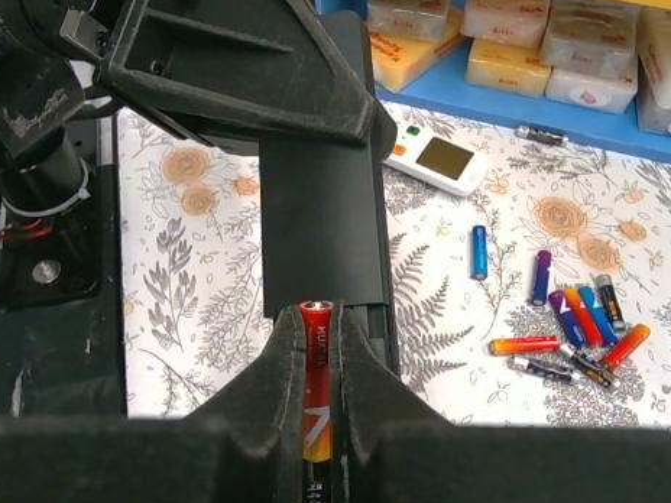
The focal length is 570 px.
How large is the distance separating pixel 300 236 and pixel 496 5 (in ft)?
1.345

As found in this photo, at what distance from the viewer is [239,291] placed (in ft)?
1.322

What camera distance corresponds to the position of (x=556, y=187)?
0.463 meters

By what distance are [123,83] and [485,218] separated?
1.068 feet

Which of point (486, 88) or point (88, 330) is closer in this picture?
point (88, 330)

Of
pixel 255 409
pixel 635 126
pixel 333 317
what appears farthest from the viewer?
pixel 635 126

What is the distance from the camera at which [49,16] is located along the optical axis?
8.54 inches

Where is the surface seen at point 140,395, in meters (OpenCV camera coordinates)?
(-0.124, 0.092, 0.359)

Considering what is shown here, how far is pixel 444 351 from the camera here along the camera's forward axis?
0.380 meters

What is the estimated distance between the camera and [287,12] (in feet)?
0.568

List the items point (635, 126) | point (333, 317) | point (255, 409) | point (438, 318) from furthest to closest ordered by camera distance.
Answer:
point (635, 126) > point (438, 318) > point (333, 317) > point (255, 409)

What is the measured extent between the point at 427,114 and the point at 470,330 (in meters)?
0.212

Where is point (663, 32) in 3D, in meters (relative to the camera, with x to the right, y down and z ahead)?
(0.273, -0.183, 0.473)

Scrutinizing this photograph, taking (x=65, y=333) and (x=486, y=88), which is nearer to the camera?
(x=65, y=333)

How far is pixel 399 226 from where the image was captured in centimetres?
43.7

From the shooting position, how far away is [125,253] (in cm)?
41.9

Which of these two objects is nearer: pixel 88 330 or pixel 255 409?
pixel 255 409

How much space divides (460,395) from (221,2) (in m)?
0.276

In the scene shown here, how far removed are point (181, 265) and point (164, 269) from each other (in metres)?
0.013

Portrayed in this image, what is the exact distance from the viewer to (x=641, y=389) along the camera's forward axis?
368 mm

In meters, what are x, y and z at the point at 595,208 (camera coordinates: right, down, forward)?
(0.205, -0.034, 0.451)

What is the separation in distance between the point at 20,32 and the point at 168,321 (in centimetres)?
21.0

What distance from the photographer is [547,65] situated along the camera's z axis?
48.5cm
